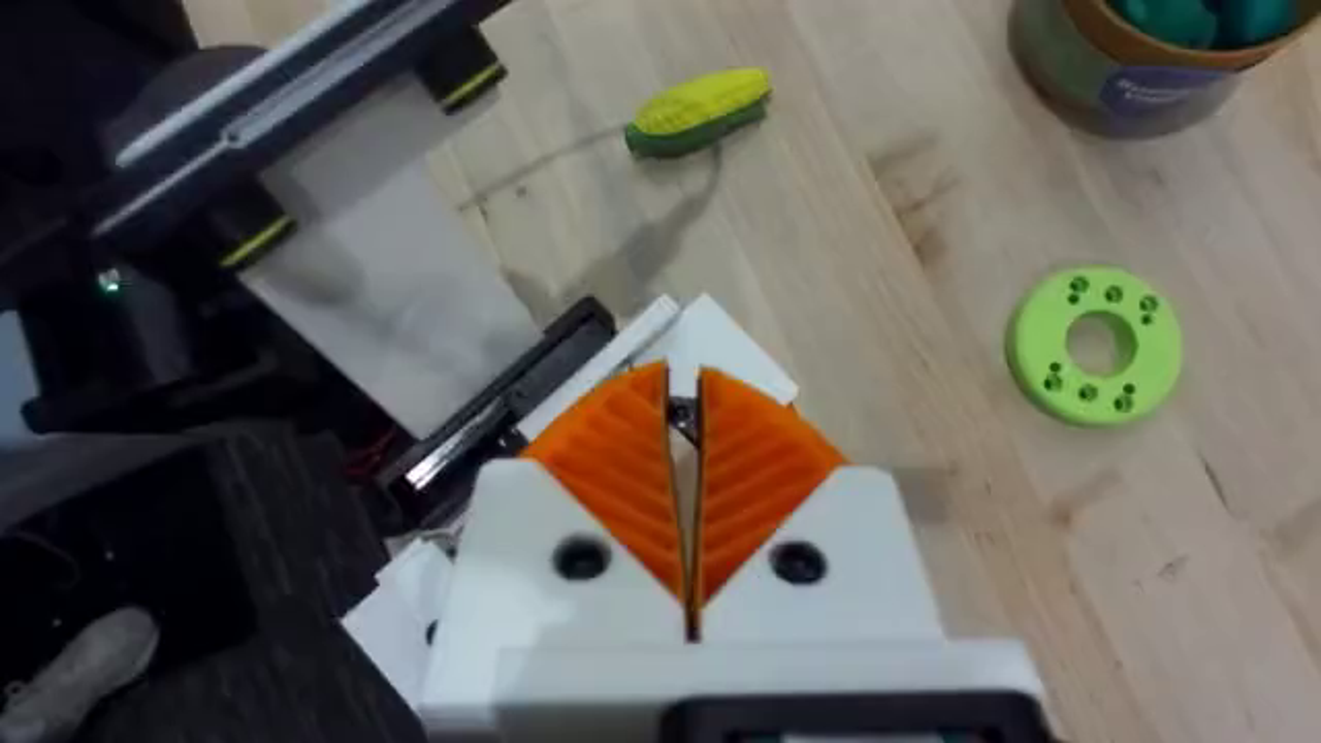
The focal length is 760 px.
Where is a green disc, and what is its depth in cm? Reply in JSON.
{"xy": [1099, 292], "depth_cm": 41.6}
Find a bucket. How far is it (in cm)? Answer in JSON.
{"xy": [1130, 85], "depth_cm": 39.0}
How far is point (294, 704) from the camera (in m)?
1.295
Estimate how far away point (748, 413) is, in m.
0.154
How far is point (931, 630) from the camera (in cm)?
10.3
